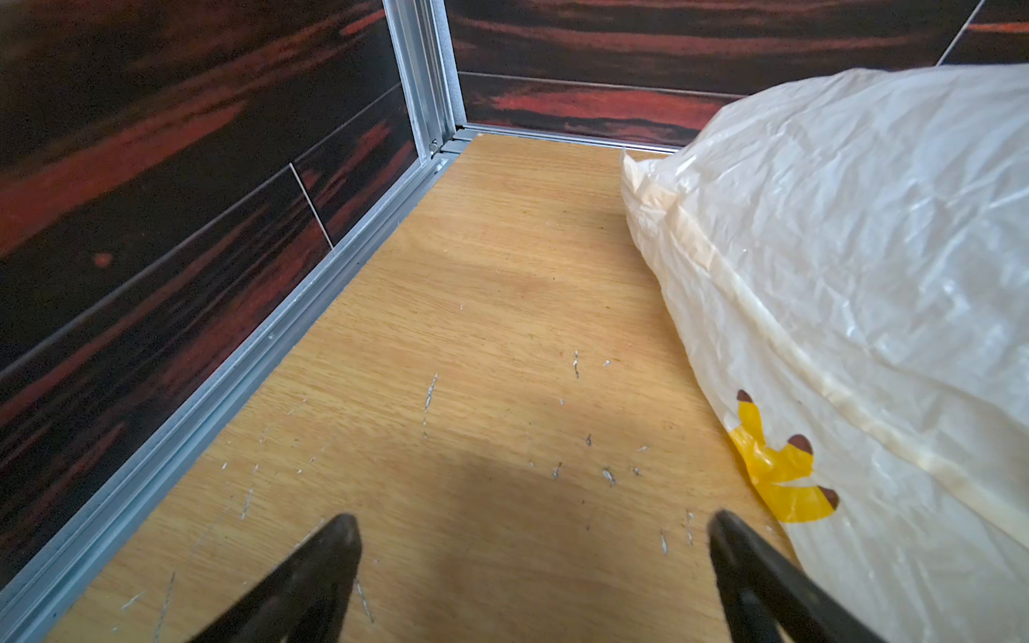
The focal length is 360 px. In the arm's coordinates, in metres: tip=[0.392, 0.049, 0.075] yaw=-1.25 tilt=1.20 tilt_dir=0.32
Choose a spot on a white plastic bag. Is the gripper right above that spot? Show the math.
White plastic bag: pixel (830, 231)
Spot straight below the gripper: (530, 578)
Gap right in the image ~ 0.101 m
Gap up in the image ~ 0.075 m
Image right, in the arm's axes = (cos(yaw), sin(yaw)) = (cos(-1.25), sin(-1.25)) = (0.315, -0.949)
Image up, in the arm's axes = (-sin(yaw), cos(yaw)) = (0.949, 0.315)
Move = gap right * image right + gap up * image up = 0.101 * (0.315, -0.949) + 0.075 * (0.949, 0.315) = (0.103, -0.072) m
Goal = tip + move = (0.392, 0.049) + (0.103, -0.072) = (0.495, -0.023) m
Length of the move = sqrt(0.103**2 + (-0.072)**2) = 0.126 m
Lined up (within 0.02 m)? 0.126 >= 0.02, so no
